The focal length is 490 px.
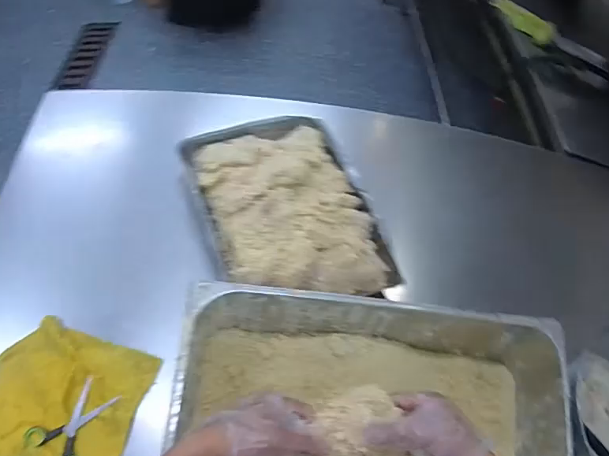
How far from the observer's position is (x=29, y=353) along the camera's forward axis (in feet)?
2.033

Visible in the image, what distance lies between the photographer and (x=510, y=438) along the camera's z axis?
0.648 meters

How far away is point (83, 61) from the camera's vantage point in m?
2.202

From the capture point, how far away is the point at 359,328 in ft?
2.070

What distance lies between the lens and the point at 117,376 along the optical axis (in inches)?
24.50

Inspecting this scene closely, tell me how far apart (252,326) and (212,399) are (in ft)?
0.374

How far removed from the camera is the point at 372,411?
1.522 feet

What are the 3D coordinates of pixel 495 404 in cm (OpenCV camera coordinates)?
(30.5, 25.1, 66.9)

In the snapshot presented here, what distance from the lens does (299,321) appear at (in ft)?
2.036

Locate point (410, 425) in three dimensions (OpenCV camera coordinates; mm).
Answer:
(111, 185, 438)

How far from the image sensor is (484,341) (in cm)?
66.2

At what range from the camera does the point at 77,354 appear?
624 millimetres

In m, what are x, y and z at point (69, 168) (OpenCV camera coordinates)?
(-0.456, -0.128, 0.877)
